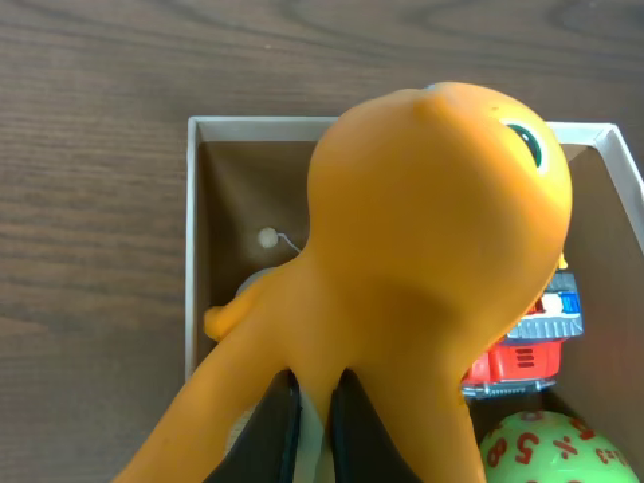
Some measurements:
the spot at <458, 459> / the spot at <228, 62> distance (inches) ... 11.8
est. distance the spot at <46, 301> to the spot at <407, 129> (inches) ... 8.6
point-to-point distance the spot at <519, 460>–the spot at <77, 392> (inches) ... 8.0
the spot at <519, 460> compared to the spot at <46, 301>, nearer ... spot at <519, 460>
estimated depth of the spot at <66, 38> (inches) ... 11.6
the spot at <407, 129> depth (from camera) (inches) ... 3.6
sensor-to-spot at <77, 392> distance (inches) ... 8.3
